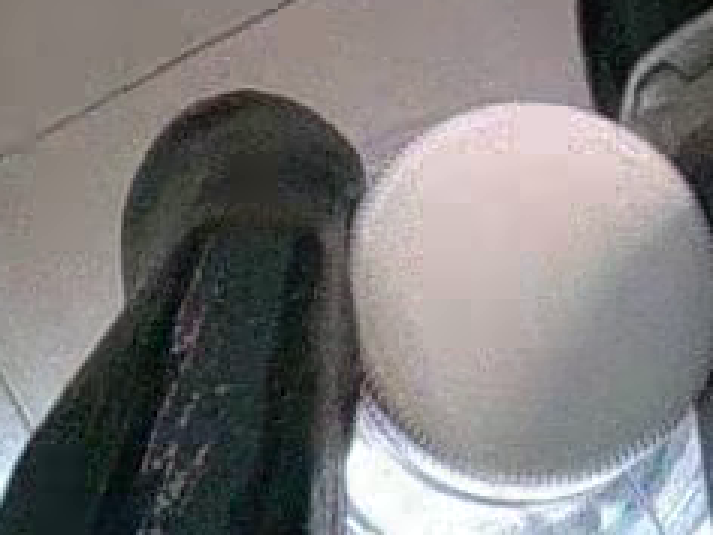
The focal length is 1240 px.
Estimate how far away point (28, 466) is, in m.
0.064
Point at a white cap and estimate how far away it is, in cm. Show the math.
Pixel: (533, 273)
Endpoints: (534, 104), (534, 482)
Size in pixels = 482 − 104 = 378 px
Real size ≈ 2.6 cm
Distance from the camera = focal length × real size / size in pixels = 1240 × 2.6 / 378 = 8.5 cm
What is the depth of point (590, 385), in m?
0.085
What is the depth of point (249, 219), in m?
0.077
